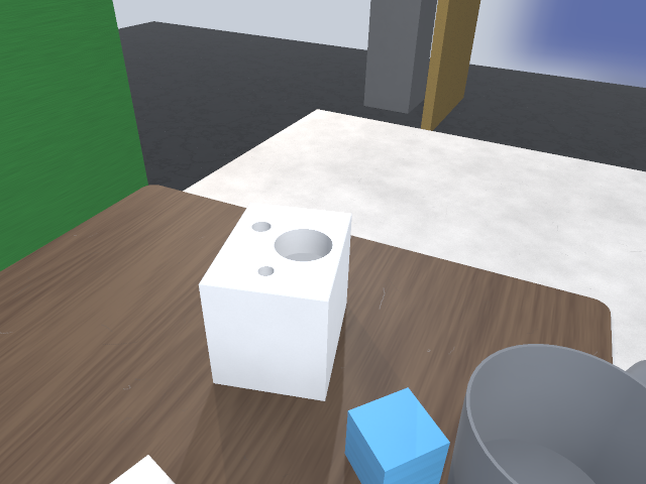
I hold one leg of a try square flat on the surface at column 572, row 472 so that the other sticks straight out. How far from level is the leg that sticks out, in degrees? 90°.
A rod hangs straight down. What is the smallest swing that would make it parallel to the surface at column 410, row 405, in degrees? 90°.
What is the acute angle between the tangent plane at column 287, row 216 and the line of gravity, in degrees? 90°.
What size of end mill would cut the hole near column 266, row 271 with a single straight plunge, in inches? 0.3 in.
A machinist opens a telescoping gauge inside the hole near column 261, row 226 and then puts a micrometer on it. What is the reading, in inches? 0.4 in.
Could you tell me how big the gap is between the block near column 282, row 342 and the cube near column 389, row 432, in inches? 1.2 in.
